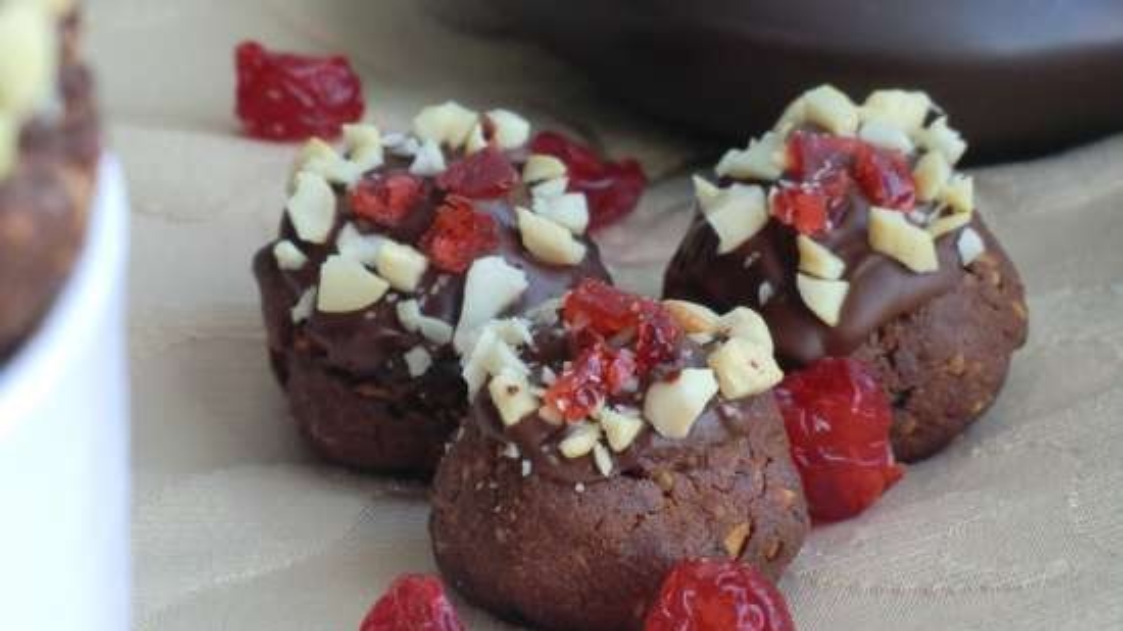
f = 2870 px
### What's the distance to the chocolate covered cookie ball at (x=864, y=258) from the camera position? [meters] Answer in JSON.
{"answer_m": 0.275}

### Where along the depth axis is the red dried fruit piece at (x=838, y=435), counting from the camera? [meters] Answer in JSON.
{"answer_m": 0.275}

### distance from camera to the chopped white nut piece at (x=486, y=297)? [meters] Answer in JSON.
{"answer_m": 0.274}

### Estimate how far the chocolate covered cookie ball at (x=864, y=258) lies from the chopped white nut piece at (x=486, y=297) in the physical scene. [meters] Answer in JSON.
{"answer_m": 0.036}

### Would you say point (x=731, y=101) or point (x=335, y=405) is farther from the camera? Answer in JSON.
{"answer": "point (x=731, y=101)"}

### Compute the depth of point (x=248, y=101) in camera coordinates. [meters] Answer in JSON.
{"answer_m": 0.352}

